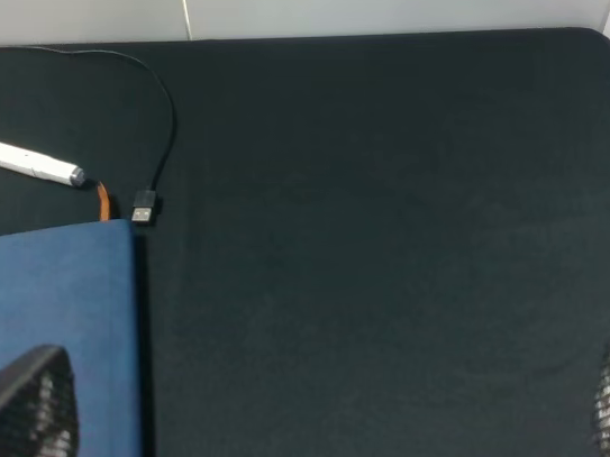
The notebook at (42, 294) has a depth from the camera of 0.399m.
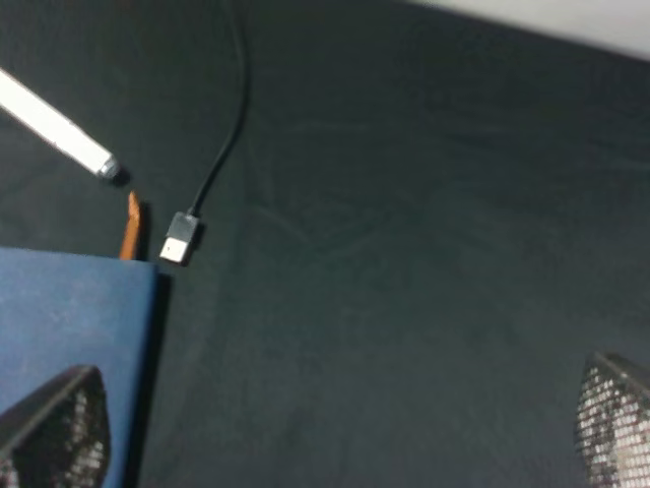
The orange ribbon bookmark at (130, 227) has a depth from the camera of 0.351m.
